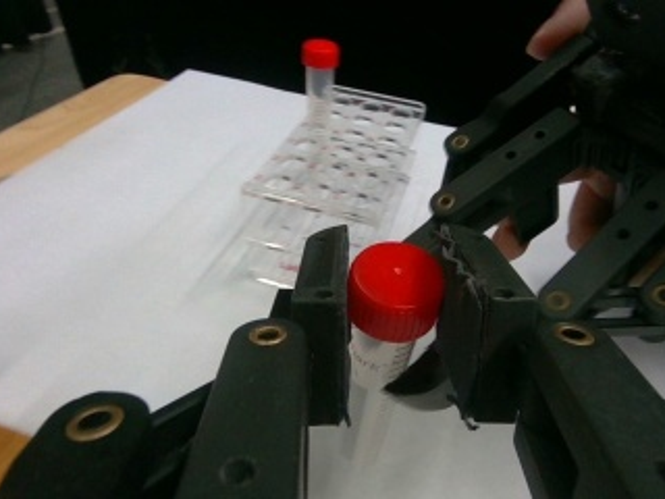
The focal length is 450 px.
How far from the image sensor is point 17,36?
2110mm

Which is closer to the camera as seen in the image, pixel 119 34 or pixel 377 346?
pixel 377 346

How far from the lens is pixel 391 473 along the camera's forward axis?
0.214 m

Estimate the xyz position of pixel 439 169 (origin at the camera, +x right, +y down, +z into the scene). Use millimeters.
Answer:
(100, -74, 416)

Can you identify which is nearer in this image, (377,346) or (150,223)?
(377,346)

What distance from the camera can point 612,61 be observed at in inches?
5.05

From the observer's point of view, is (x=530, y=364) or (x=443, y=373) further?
(x=443, y=373)

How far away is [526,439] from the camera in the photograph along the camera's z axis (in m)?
0.071

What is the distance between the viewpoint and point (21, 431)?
0.727 feet

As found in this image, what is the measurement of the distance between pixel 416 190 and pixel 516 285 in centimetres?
32.1

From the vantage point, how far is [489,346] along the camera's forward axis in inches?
2.91

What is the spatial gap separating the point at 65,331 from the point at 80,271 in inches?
1.94

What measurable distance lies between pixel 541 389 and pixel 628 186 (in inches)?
3.89

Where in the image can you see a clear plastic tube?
[393,292]

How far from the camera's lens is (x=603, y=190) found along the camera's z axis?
171 mm

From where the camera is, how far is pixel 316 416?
81 mm

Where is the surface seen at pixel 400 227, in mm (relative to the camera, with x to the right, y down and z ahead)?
(53, -17, 351)

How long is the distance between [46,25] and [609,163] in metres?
2.764
